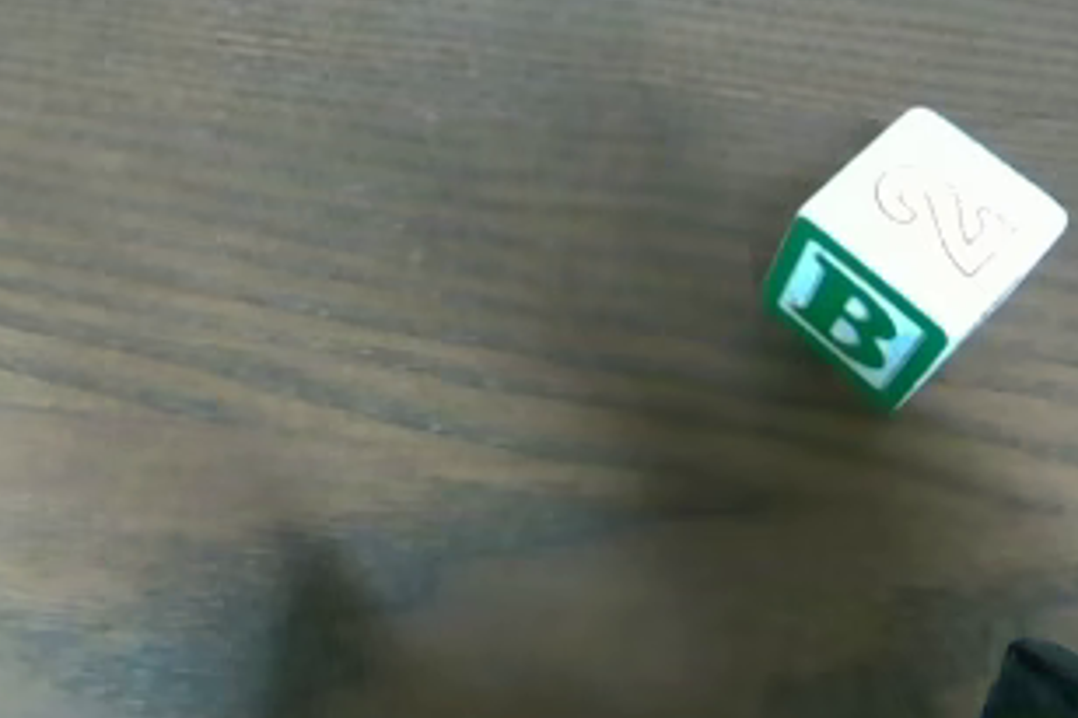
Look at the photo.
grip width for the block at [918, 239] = 1.6 in
